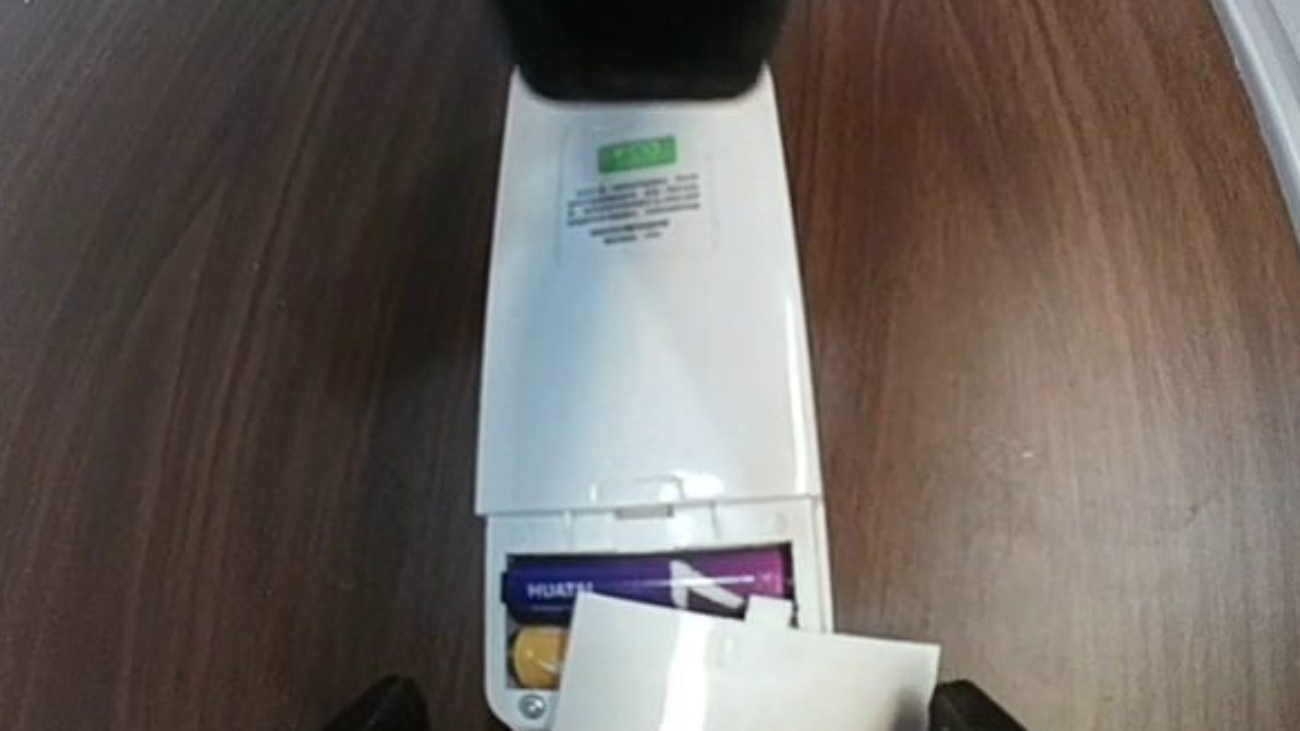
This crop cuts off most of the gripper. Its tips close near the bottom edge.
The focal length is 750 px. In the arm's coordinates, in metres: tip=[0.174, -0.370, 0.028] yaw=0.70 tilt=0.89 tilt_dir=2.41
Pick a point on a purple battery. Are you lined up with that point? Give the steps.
Purple battery: pixel (716, 582)
Where the gripper would land if lowered straight down: (676, 725)
Error right in the picture: about 0.005 m
Error up in the picture: about 0.021 m
Picture right, in the arm's axes = (cos(yaw), sin(yaw)) = (cos(0.70), sin(0.70)) = (0.765, 0.644)
Picture up, in the arm's axes = (-sin(yaw), cos(yaw)) = (-0.644, 0.765)
Move = error right * picture right + error up * picture up = 0.005 * (0.765, 0.644) + 0.021 * (-0.644, 0.765) = (-0.010, 0.019) m
Goal = tip + move = (0.174, -0.370) + (-0.010, 0.019) = (0.164, -0.351) m
Distance to move = sqrt((-0.010)^2 + 0.019^2) = 0.021 m
Lined up (within 0.02 m)? 0.021 >= 0.02, so no
